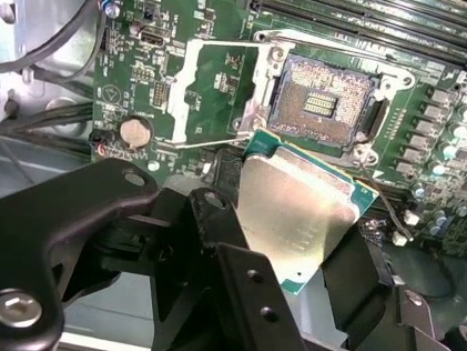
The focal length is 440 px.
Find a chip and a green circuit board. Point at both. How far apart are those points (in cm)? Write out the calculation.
Chip: at (323, 100), depth ~ 27.9 cm
Green circuit board: at (446, 39), depth ~ 25.6 cm
Offset across the image ~ 7.5 cm
Depth offset = 27.9 - 25.6 = 2.3 cm
Straight-line distance = sqrt(offset across the image**2 + depth offset**2) = sqrt(7.5**2 + 2.3**2) = 7.8 cm
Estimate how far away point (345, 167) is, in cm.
30.8
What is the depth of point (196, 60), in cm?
27.0
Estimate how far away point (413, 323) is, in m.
0.11
